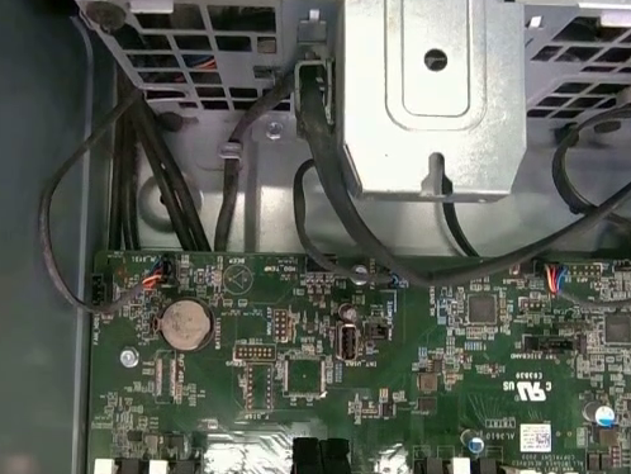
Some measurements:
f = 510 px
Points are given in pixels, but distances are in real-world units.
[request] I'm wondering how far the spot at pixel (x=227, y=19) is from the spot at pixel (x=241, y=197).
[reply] 90 millimetres
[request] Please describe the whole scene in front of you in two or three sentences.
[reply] I'm looking down into an opened metal computer or server case. A green circuit board covered in chips and connectors fills the lower part of the view, with black cables running above and across it. Behind it are a shiny metal bracket with a round hole and grey panels with grids of rectangular openings.
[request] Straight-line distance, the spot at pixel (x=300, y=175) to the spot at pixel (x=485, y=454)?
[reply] 137 millimetres
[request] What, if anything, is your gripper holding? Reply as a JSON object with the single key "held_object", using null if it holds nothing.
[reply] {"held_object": null}
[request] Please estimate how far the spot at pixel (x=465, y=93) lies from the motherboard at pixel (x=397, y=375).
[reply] 119 millimetres
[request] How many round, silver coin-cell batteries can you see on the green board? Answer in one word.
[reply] One
